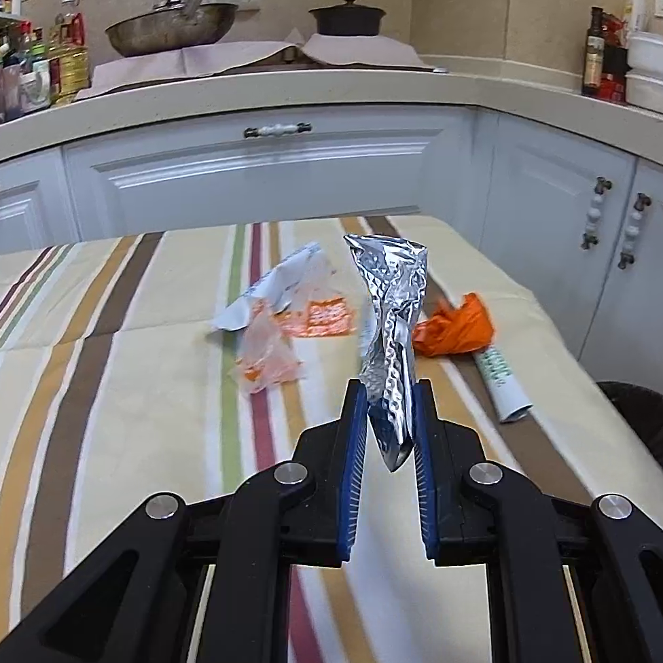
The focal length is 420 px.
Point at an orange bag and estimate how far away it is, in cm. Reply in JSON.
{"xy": [451, 331], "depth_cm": 28.5}
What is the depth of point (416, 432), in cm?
10.4
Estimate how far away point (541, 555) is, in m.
0.055
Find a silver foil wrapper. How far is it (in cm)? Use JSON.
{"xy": [390, 267], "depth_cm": 14.0}
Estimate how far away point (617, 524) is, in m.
0.059
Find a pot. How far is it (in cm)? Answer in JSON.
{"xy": [176, 22], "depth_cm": 62.8}
